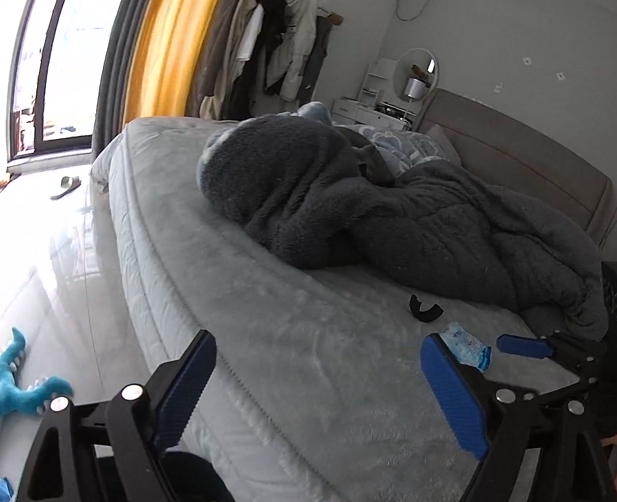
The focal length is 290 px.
### distance camera the surface at (488,163)
A rough figure will do.
158 cm

### Estimate the real-world distance between the surface at (121,329) and the surface at (429,105). A rough figure will do.
234 cm

### In terms of depth, which comes first from the camera: the surface at (121,329) or the surface at (440,197)?
the surface at (440,197)

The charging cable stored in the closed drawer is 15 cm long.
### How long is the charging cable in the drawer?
15 cm long

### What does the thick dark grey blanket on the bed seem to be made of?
It seems to be made of a soft, fluffy plush fabric.

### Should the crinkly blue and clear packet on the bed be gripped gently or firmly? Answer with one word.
Gently

### Tell me the distance from the viewpoint to the packet near (466,347). A rough figure will do.
28 cm

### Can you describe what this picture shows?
It shows a bedroom with a rumpled dark blanket on a grey bed, clothes hanging by a yellow curtain, a blue toy on the shiny floor, and gripper jaws at the bottom edge.

